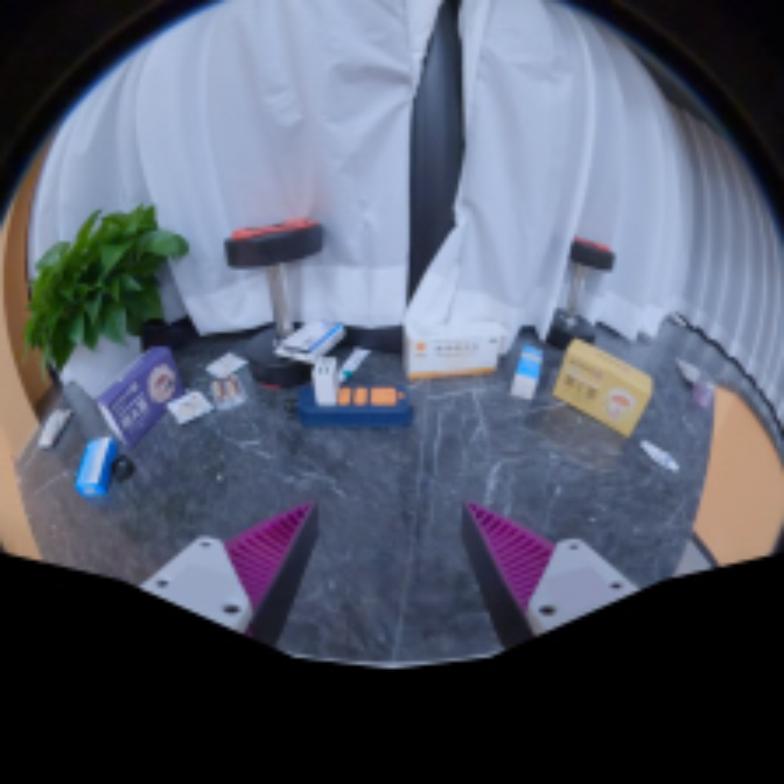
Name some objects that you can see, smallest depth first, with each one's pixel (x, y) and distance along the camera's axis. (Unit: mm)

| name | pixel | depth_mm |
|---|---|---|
| black red dumbbell | [267, 250] | 367 |
| blue power strip | [379, 404] | 433 |
| yellow box | [589, 379] | 436 |
| blue white small box | [526, 379] | 483 |
| blue white small box | [313, 341] | 489 |
| white orange box | [467, 348] | 520 |
| white small tube | [355, 358] | 579 |
| black red dumbbell | [568, 323] | 653 |

